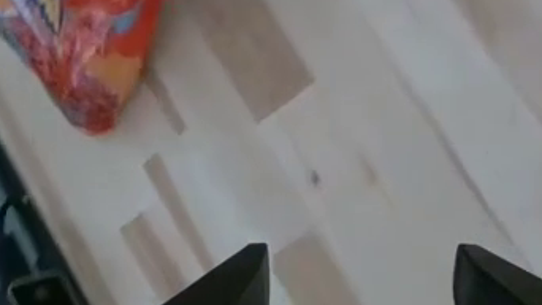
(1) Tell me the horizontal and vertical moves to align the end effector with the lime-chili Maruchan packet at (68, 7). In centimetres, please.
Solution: The move is 15.9 cm to the left and 4.6 cm up.
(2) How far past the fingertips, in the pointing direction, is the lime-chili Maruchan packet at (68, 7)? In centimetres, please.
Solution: 22.1 cm.
